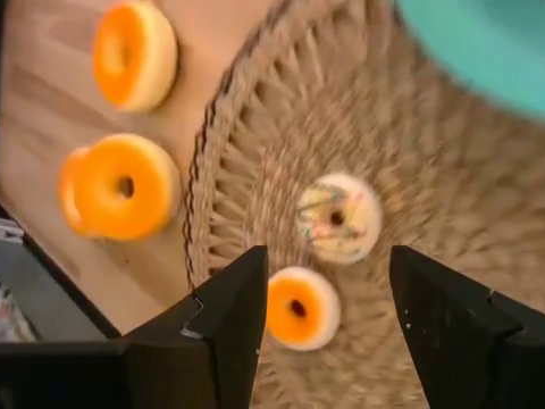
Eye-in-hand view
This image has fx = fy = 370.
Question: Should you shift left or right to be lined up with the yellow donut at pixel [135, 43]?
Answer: left

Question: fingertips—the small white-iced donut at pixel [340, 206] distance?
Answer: ~8.5 cm

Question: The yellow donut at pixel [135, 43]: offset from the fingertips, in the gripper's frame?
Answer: left: 13.2 cm, up: 7.0 cm, forward: 19.4 cm

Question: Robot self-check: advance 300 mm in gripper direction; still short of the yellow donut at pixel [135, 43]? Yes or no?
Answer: no

